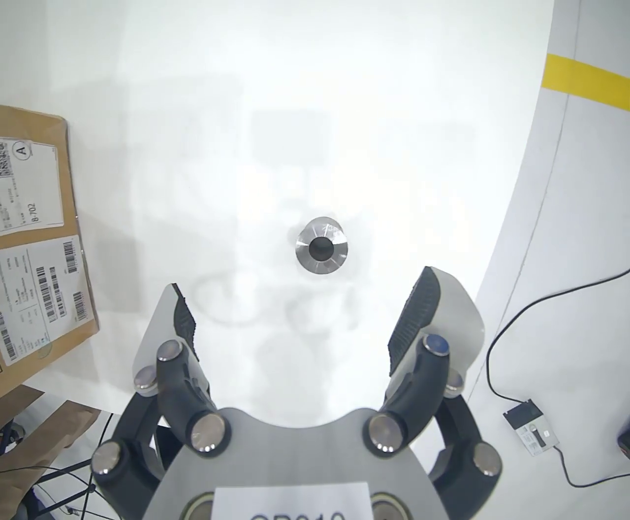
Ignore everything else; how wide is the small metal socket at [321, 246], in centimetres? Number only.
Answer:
4
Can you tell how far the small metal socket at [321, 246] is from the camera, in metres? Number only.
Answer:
0.17
